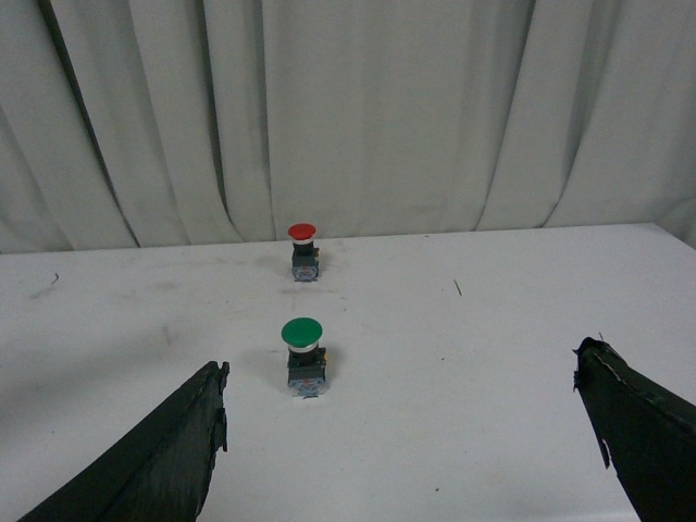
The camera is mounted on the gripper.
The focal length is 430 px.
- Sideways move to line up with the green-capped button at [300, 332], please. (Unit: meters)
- 0.054 m to the left.
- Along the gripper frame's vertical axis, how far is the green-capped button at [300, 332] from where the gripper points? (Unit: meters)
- 0.186 m down.
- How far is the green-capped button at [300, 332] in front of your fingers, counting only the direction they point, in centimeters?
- 24.4 cm.
